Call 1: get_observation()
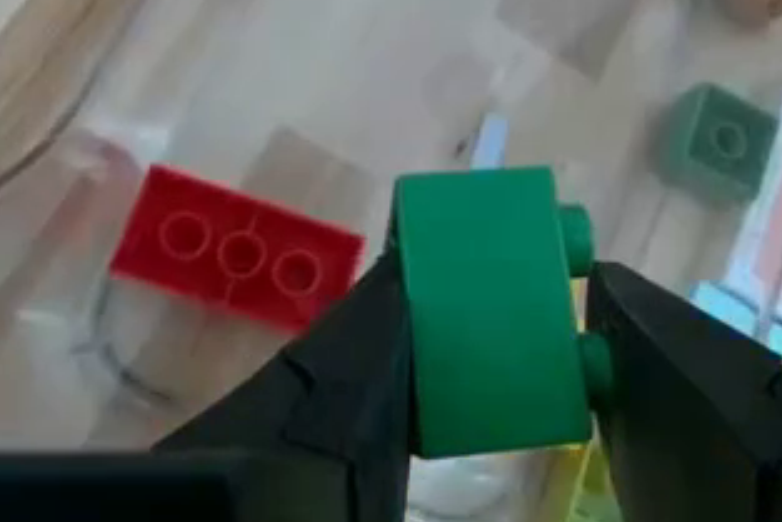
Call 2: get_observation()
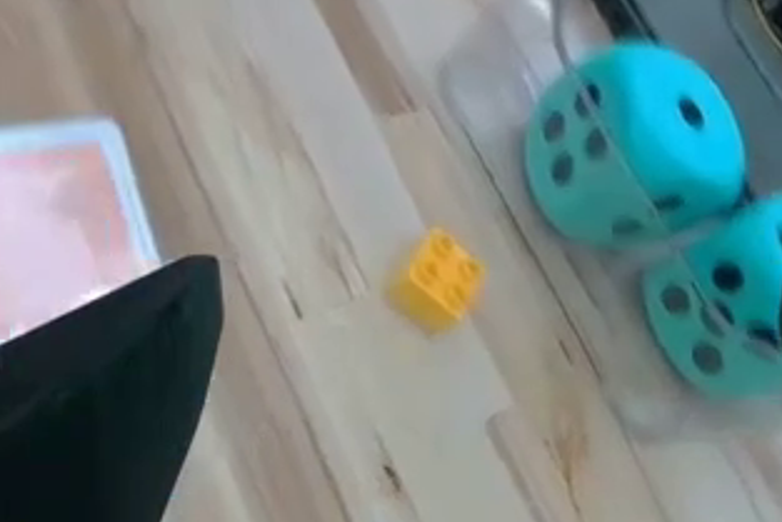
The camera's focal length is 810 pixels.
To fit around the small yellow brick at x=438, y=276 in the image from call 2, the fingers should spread 0.035 metres.
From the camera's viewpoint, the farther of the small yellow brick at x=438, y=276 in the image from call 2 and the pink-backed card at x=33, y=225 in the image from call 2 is the small yellow brick.
